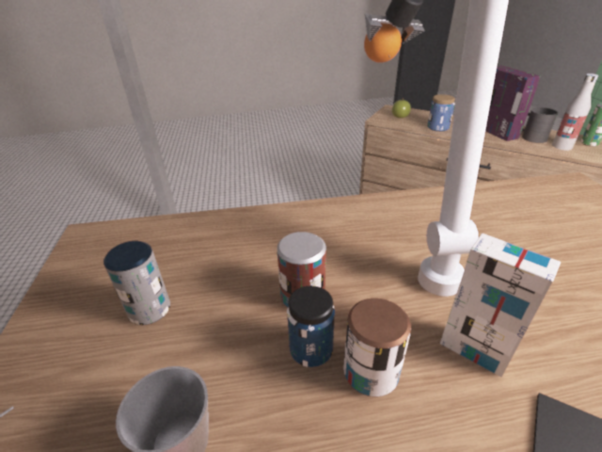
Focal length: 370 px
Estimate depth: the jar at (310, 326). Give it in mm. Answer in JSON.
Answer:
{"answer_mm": 455}
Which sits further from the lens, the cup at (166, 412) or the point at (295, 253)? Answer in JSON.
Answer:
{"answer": "point at (295, 253)"}
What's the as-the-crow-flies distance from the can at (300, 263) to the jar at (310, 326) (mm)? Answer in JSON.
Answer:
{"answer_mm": 98}
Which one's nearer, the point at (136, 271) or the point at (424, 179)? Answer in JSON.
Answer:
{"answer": "point at (136, 271)"}
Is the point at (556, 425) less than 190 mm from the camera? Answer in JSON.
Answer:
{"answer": false}
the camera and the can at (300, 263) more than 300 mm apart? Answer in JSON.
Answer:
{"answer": true}
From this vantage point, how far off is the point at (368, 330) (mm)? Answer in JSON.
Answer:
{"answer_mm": 420}
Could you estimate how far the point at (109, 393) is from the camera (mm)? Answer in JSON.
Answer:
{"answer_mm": 483}
